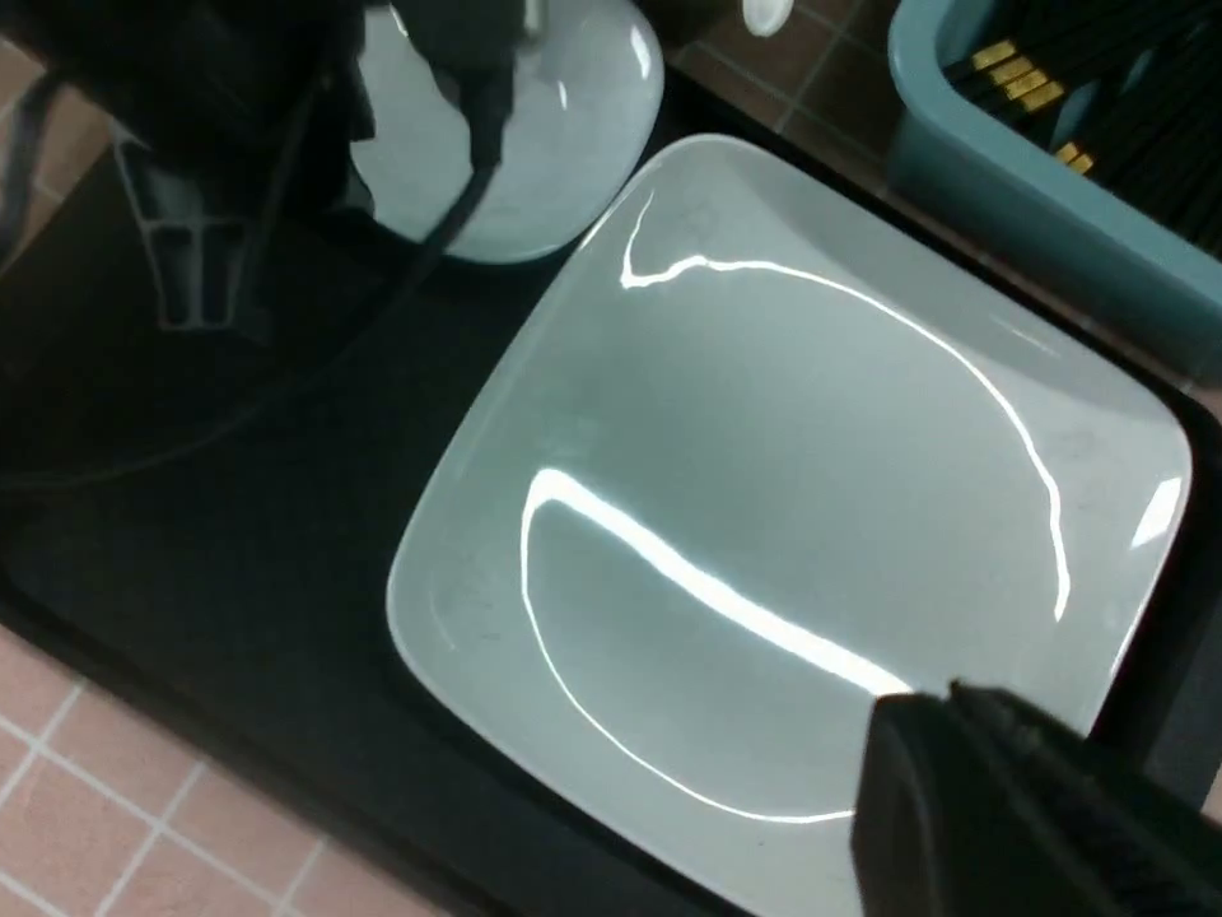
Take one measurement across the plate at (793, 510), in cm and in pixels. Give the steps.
Actual span ~ 24.7 cm
Opposite edges: (616, 832), (965, 271)
Span in the image = sqrt((965 - 616)**2 + (832 - 271)**2) = 661 px
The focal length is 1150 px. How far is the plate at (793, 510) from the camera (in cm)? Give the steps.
Distance from the camera = focal length * actual span / span in the image = 1150 * 24.7 / 661 = 43.0 cm
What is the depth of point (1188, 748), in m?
0.406
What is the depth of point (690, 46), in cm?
46.2
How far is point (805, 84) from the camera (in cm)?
46.6
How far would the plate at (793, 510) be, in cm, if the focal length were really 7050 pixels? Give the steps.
Distance from the camera = focal length * actual span / span in the image = 7050 * 24.7 / 661 = 263.4 cm
